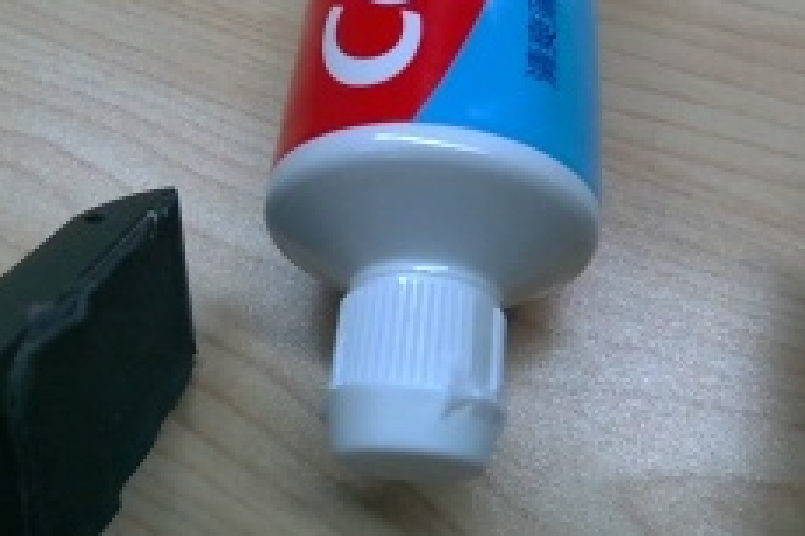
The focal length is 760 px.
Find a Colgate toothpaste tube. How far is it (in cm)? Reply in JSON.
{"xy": [435, 173], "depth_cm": 7.3}
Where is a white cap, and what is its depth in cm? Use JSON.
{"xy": [418, 338], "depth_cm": 7.3}
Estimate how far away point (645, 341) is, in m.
0.101
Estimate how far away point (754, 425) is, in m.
0.096
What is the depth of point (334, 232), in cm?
7.9
